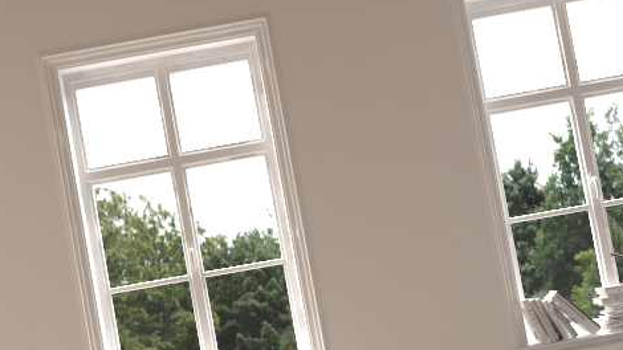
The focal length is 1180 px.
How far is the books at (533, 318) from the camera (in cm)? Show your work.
Endpoints: (523, 300), (543, 344)
Real size: about 25.2 cm
Apparent size = sqrt((543 - 523)^2 + (344 - 300)^2) = 48 px
Distance from the camera = focal length * real size / apparent size = 1180 * 25.2 / 48 = 619.5 cm
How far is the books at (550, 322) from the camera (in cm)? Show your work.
Endpoints: (540, 299), (559, 340)
Real size: about 23.5 cm
Apparent size = sqrt((559 - 540)^2 + (340 - 299)^2) = 45 px
Distance from the camera = focal length * real size / apparent size = 1180 * 23.5 / 45 = 616.2 cm
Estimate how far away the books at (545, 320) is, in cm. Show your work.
Endpoints: (532, 298), (556, 341)
Real size: about 25.3 cm
Apparent size = sqrt((556 - 532)^2 + (341 - 298)^2) = 49 px
Distance from the camera = focal length * real size / apparent size = 1180 * 25.3 / 49 = 609.3 cm
